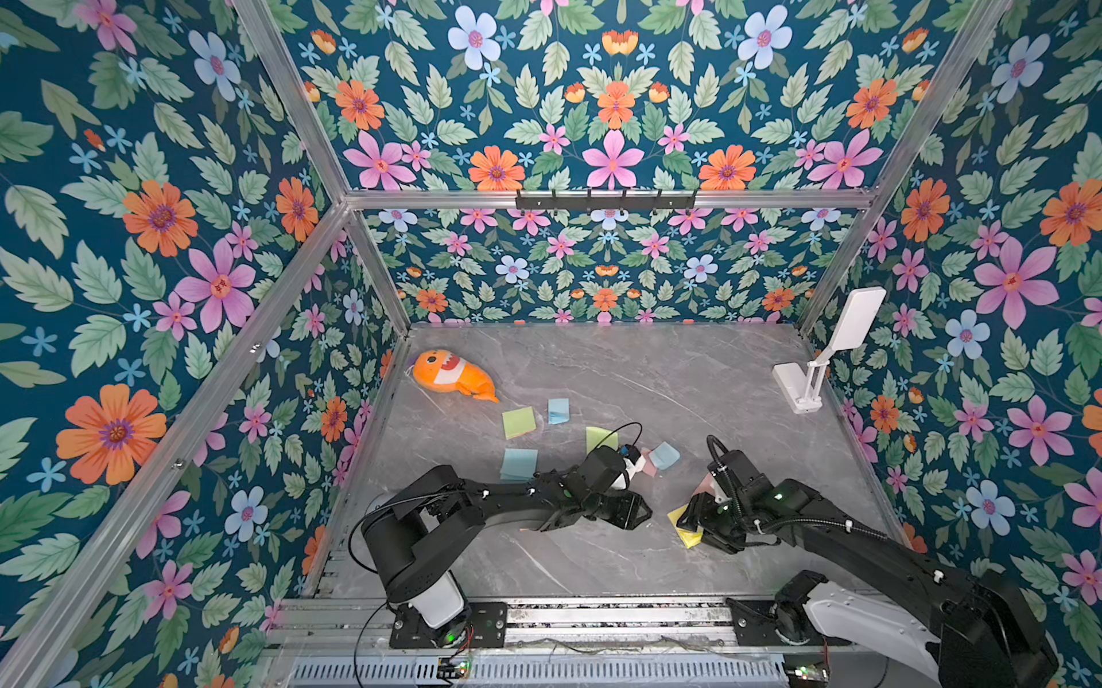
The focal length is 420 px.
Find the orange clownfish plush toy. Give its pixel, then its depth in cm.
(438, 370), 100.9 cm
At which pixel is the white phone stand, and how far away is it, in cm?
(803, 389), 100.9 cm
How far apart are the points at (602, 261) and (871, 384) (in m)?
0.721
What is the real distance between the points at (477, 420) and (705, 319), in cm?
71.9
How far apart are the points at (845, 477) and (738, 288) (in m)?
0.542
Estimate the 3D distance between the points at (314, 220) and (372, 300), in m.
0.270
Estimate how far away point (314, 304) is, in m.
0.884
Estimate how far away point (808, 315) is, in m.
1.215
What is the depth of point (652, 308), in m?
1.222
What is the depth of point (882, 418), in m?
0.967
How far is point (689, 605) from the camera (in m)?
0.782
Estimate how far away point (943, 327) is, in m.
0.801
